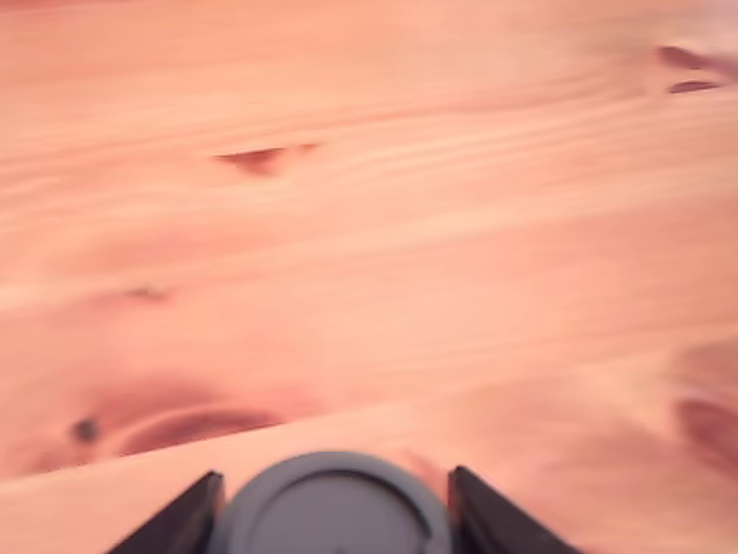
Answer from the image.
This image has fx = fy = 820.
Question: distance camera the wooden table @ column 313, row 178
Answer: roughly 25.1 cm

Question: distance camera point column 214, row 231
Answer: roughly 23.0 cm

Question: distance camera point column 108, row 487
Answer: roughly 16.5 cm

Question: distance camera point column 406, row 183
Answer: roughly 24.7 cm

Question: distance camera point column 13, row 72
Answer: roughly 27.4 cm

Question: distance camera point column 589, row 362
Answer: roughly 19.6 cm

